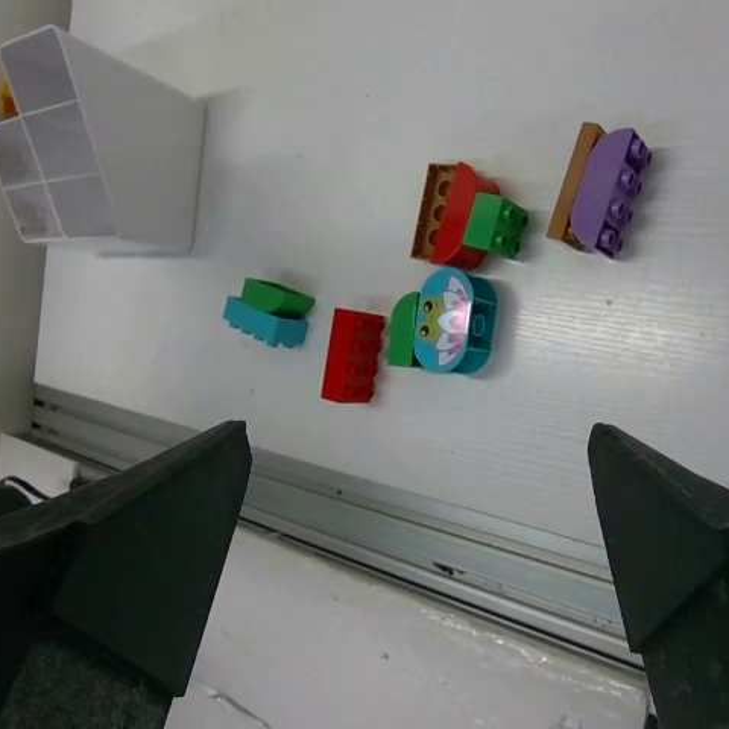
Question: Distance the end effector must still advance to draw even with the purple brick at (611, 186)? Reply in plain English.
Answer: About 0.180 meters.

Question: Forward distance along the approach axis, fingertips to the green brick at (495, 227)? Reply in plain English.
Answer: Looks like 0.195 meters.

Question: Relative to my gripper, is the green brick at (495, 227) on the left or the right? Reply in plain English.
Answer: Right, I think.

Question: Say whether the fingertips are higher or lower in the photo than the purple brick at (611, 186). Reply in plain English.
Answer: The fingertips are lower in the photo.

